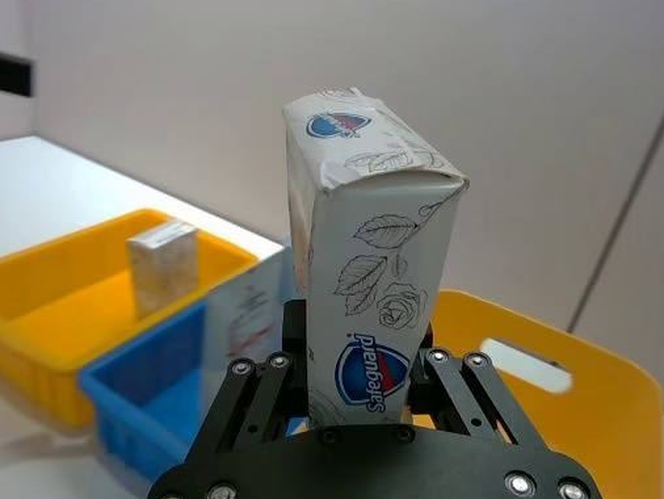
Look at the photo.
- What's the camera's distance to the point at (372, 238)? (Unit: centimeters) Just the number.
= 11.0
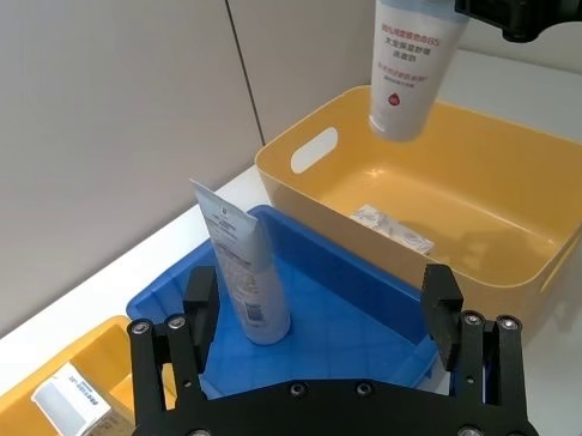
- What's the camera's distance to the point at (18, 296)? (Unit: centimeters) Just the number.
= 51.0
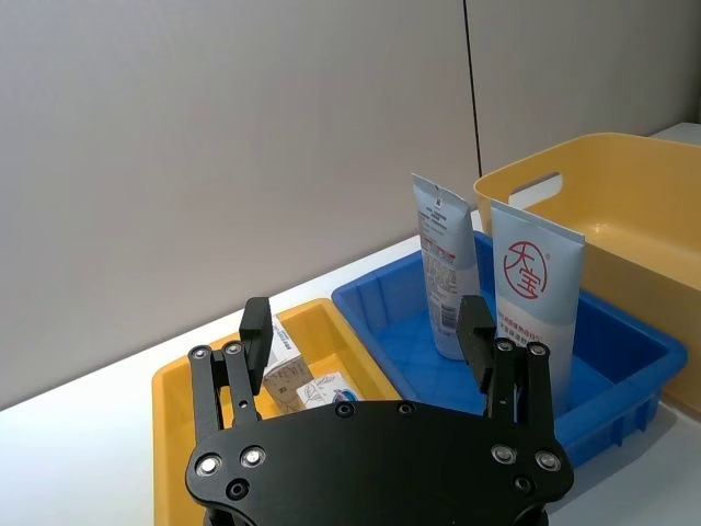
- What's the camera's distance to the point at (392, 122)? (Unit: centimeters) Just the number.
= 54.7
